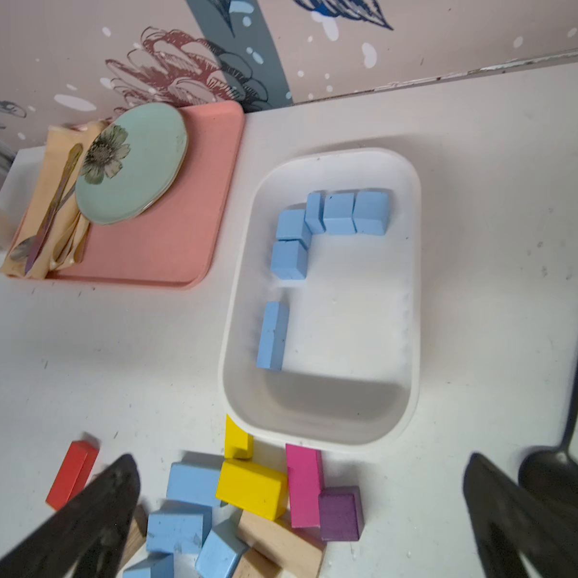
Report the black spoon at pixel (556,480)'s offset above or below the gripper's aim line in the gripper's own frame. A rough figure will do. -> 13 cm down
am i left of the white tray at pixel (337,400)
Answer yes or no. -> Yes
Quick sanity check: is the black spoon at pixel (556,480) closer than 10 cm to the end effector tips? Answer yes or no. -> No
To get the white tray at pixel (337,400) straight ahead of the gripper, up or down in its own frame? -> Down
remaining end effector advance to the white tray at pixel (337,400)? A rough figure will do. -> 16 cm
